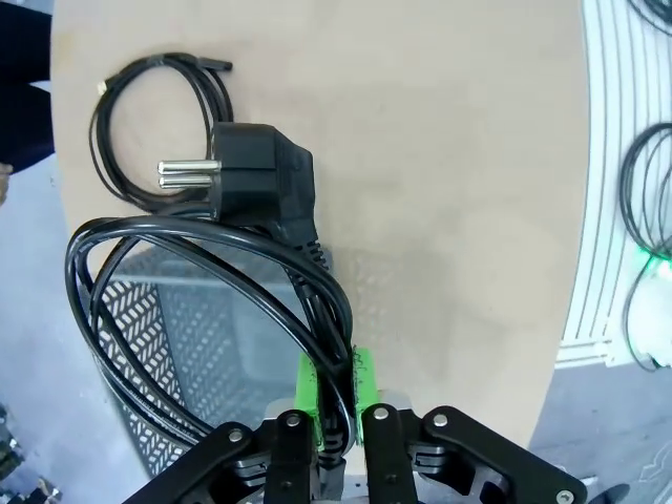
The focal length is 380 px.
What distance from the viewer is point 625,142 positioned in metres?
0.427

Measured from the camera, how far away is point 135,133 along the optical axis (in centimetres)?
33.5

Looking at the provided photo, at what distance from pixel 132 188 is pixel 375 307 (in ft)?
0.912

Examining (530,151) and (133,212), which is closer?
(530,151)

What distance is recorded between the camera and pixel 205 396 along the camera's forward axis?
0.441 meters

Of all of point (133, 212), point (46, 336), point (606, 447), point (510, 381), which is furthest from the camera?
point (606, 447)

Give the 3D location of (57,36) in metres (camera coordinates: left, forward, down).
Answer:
(0.309, 0.297, -0.255)

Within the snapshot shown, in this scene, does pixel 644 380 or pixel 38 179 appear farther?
pixel 644 380

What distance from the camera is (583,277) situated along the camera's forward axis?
1.648 ft

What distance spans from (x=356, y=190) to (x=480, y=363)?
23.9cm

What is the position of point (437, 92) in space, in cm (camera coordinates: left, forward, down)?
(-9.7, 31.1, -15.1)

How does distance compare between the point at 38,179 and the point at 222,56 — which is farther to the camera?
the point at 38,179

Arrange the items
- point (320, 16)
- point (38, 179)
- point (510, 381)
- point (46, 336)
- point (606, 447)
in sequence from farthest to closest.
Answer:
1. point (606, 447)
2. point (46, 336)
3. point (38, 179)
4. point (510, 381)
5. point (320, 16)

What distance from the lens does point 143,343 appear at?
0.369 metres

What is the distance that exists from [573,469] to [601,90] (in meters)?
2.157

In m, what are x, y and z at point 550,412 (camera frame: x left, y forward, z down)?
(-1.042, 1.484, 0.715)

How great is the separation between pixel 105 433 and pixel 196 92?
192.1cm

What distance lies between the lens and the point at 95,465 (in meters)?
1.685

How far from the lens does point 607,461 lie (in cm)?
162.5

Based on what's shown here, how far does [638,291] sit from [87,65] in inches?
33.53

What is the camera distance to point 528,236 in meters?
0.349

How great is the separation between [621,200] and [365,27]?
448 mm

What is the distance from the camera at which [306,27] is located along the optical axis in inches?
11.72
